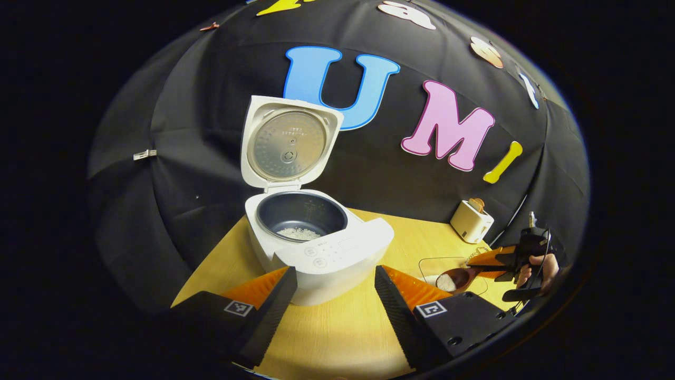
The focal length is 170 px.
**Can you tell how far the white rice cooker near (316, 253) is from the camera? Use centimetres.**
I'd estimate 21.1 cm.

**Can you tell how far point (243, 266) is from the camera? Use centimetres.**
I'd estimate 32.4 cm.

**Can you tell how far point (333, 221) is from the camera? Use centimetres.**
I'd estimate 43.7 cm.

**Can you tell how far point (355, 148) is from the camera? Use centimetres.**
I'd estimate 51.8 cm.

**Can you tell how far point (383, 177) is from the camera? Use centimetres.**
I'd estimate 59.3 cm.

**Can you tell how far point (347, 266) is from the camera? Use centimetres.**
I'd estimate 20.2 cm.

